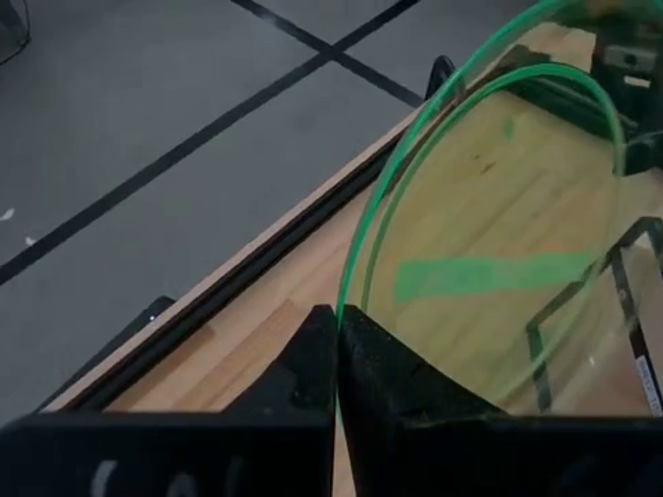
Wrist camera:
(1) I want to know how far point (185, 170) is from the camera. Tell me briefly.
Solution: Somewhere near 1.69 m.
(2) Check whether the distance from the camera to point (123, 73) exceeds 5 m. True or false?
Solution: false
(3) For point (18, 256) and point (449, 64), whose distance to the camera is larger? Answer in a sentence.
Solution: That's point (18, 256).
